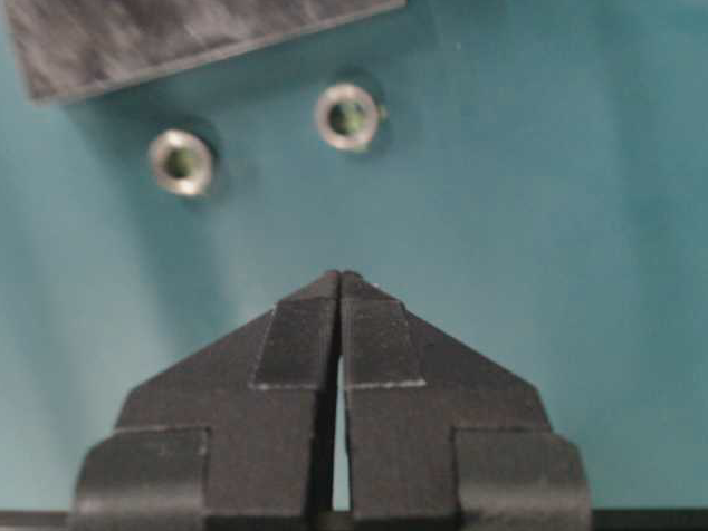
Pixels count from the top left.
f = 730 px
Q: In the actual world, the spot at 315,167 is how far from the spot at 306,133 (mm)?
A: Roughly 15 mm
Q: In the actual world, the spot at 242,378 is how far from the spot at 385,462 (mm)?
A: Roughly 22 mm
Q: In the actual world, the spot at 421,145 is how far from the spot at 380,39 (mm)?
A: Roughly 45 mm
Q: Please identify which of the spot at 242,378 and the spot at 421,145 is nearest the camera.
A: The spot at 242,378
